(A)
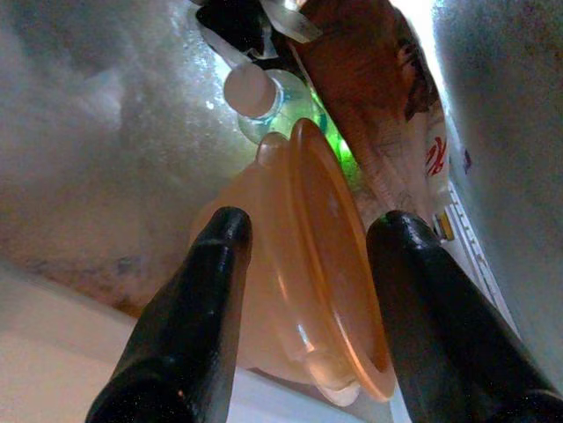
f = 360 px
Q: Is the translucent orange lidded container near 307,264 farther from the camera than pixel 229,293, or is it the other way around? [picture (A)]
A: The translucent orange lidded container near 307,264
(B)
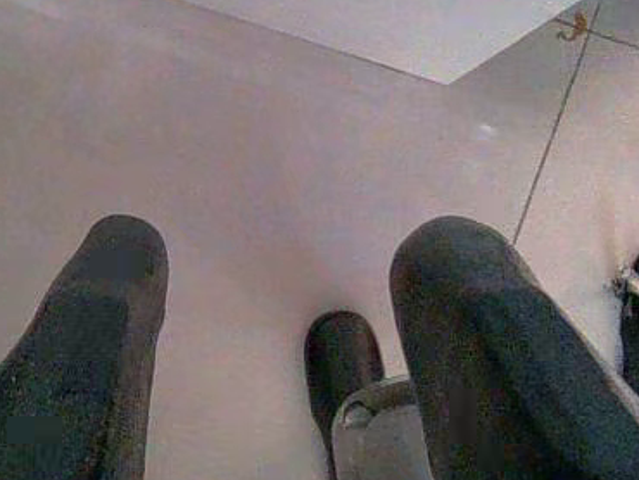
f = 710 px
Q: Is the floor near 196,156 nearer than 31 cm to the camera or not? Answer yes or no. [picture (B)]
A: No
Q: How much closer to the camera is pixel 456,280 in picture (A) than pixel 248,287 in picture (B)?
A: 58.0 cm
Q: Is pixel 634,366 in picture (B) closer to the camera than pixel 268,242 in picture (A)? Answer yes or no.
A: No
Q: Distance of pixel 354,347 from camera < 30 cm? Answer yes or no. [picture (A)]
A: Yes
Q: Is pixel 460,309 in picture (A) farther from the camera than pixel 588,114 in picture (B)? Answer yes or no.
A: No
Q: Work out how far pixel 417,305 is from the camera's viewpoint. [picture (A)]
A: 6.8 cm
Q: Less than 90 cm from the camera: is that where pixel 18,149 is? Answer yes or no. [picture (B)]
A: Yes
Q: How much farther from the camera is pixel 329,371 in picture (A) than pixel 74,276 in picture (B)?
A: 5.5 cm
